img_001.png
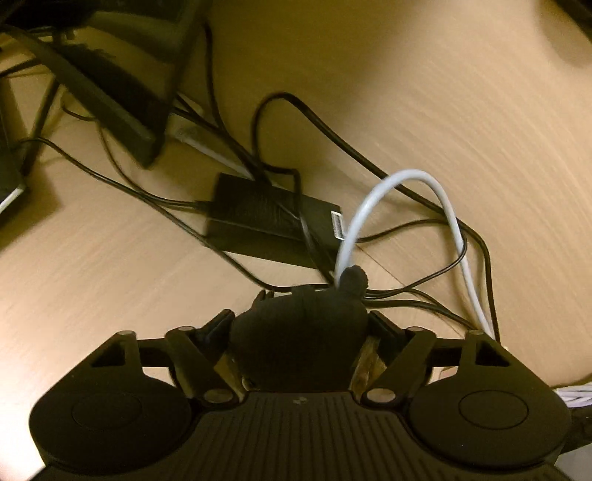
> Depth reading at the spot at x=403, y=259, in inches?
10
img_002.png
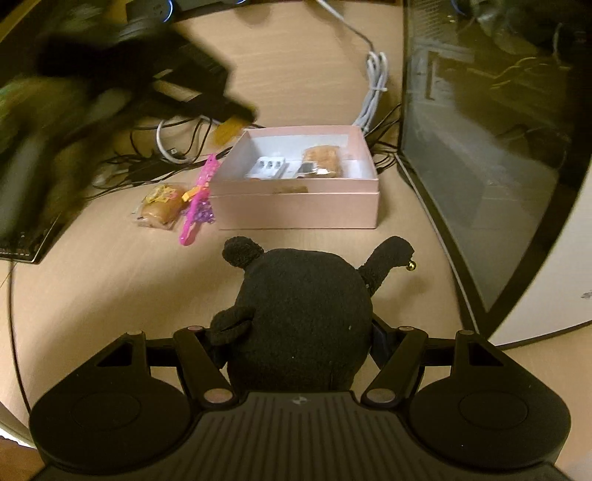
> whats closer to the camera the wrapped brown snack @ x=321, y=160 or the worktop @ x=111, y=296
worktop
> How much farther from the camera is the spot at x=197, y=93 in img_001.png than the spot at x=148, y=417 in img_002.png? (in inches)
8
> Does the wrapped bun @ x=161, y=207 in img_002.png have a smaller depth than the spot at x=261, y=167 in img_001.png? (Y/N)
N
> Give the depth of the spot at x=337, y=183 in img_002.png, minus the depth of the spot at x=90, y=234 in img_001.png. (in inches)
6
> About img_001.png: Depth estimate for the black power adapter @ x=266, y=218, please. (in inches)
8
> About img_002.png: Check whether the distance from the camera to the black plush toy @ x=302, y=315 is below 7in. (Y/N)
Y
